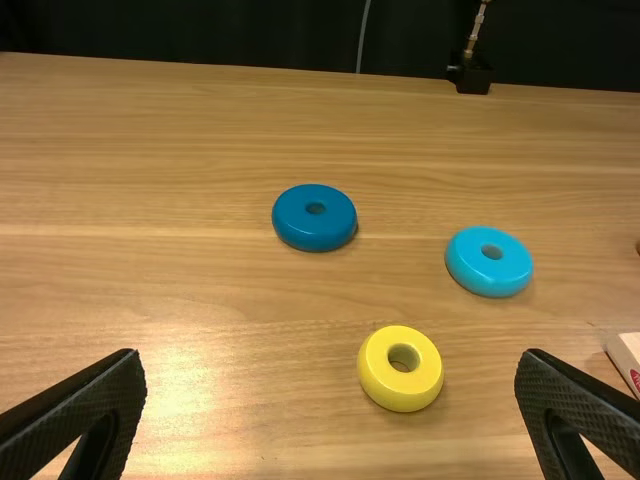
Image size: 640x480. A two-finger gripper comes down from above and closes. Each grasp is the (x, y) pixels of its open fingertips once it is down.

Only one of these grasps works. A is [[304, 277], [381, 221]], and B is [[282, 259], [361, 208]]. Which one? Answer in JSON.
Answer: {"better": "B", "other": "slips"}

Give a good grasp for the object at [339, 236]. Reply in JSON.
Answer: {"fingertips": [[258, 218], [368, 228]]}

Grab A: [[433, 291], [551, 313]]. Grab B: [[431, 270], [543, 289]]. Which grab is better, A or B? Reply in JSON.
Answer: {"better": "B", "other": "slips"}

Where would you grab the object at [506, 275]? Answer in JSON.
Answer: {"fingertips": [[434, 242], [540, 294]]}

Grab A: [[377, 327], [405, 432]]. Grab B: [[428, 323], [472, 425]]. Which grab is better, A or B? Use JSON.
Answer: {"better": "A", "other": "slips"}

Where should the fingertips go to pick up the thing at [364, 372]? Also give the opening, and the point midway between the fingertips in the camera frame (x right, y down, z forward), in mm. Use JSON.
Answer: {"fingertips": [[342, 346], [455, 404]], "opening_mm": 70, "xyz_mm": [42, 78, 224]}

